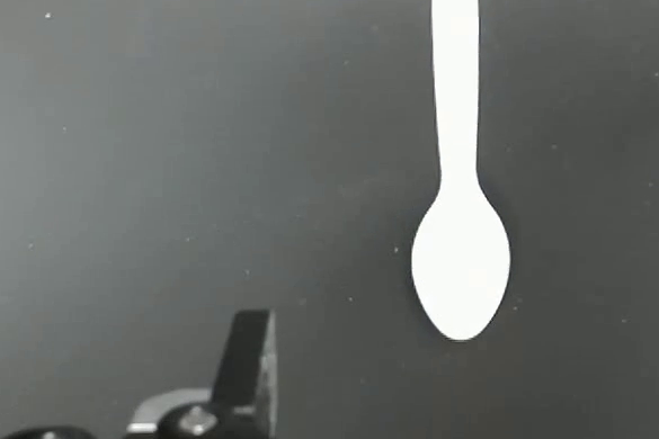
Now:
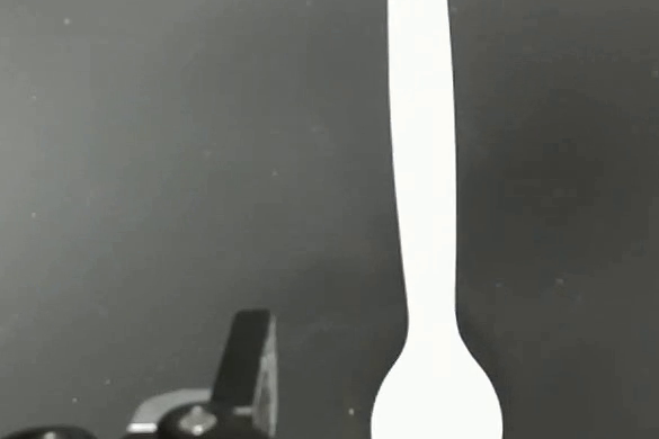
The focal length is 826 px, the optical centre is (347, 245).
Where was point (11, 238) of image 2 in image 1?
[148, 110]
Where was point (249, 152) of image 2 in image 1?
[327, 46]
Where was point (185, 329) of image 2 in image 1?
[273, 183]
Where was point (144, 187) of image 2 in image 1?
[249, 72]
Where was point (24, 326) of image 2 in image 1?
[153, 181]
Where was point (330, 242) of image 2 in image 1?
[384, 116]
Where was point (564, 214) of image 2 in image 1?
[557, 96]
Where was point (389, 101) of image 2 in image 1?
[430, 9]
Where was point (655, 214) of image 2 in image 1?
[623, 96]
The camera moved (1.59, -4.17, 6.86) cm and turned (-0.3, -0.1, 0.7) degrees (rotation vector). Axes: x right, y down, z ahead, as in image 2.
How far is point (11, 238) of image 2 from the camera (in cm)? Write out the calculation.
In image 1: (148, 110)
Lens distortion: small
Corrected for the turn = (148, 110) rotated by (0.3, 0.1, -0.7) degrees = (148, 108)
Parallax in x = 148 - 11 = 137 px
Pixels from centre = 148 - 347 = -199 px
Depth = (focal length * move right - pixels from centre * move ahead) / parallax = (826 * 1.59 - (-199) * 6.86) / 137 = (1313.34 - (-1365.14)) / 137 = 2678.48 / 137 = 19.6 cm
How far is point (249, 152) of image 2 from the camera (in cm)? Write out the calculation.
In image 1: (327, 46)
Lens distortion: small
Corrected for the turn = (327, 46) rotated by (0.3, 0.1, -0.7) degrees = (326, 42)
Parallax in y = 42 - 152 = -110 px
Pixels from centre = 42 - 245 = -203 px
Depth = (focal length * move down - pixels from centre * move ahead) / parallax = (826 * (-4.17) - (-203) * 6.86) / (-110) = (-3444.42 - (-1392.58)) / (-110) = -2051.84 / (-110) = 18.7 cm
